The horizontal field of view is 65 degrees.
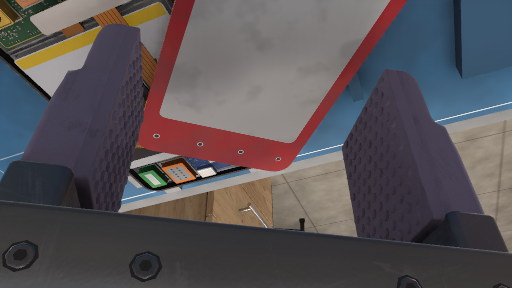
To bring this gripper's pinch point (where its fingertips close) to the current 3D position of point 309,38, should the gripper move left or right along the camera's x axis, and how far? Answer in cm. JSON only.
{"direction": "right", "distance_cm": 2.0}

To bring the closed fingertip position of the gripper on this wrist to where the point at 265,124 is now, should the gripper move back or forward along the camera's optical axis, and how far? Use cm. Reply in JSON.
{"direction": "forward", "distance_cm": 5.0}

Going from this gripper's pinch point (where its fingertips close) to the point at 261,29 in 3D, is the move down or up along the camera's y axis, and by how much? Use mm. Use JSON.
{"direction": "up", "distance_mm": 25}

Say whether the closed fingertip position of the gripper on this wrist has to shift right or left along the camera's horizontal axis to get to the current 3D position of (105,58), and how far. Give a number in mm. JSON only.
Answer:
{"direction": "left", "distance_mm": 37}

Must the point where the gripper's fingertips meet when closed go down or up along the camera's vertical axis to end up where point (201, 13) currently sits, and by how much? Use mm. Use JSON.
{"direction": "up", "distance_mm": 29}

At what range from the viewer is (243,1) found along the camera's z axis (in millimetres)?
136

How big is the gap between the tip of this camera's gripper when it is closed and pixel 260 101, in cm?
4.0

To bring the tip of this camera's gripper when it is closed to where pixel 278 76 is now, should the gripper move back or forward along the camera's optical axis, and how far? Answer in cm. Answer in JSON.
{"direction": "forward", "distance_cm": 3.1}

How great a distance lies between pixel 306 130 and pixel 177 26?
3.03 inches

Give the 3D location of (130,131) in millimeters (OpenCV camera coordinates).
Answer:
(-35, -4, 113)

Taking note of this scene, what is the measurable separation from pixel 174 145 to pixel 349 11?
0.10 metres

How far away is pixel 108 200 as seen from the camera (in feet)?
0.31

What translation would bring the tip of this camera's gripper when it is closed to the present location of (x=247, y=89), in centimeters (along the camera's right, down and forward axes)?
(-0.3, -0.7, 3.4)

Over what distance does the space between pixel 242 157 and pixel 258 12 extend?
7.7 centimetres

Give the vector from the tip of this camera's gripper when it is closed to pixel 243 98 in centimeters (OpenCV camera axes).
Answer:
(-0.5, -0.3, 3.7)

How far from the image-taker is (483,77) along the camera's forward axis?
19.0 cm

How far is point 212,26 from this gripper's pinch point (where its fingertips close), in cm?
3.2

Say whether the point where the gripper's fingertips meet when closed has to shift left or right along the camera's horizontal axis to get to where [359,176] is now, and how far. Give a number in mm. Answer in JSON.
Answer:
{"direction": "right", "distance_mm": 33}

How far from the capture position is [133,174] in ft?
0.70

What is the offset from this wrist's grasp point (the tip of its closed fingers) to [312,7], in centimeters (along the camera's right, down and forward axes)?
(2.0, -3.2, 1.0)
